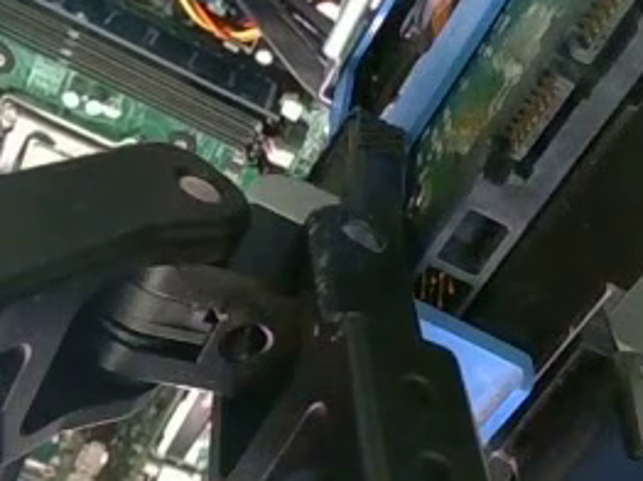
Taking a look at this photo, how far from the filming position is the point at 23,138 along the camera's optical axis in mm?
402

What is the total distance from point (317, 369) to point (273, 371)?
14 millimetres

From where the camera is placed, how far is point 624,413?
0.386 feet

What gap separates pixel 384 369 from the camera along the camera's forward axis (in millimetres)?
93

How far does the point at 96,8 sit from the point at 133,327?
0.267m

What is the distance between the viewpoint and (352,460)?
0.083 metres

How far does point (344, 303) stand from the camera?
107 millimetres

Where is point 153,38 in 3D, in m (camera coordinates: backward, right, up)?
(-0.358, -0.060, 0.073)

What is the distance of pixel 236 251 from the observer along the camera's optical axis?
12.2 centimetres

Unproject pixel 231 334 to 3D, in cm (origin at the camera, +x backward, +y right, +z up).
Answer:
(-11.4, -1.0, -1.1)

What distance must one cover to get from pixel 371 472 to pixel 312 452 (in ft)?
0.045

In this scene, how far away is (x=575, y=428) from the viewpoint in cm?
12.8

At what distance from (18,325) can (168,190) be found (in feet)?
0.085

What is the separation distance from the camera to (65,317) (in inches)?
3.83

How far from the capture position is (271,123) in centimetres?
37.7

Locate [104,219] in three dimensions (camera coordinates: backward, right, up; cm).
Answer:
(-10.0, -2.2, 0.2)

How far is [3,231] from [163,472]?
41.8cm
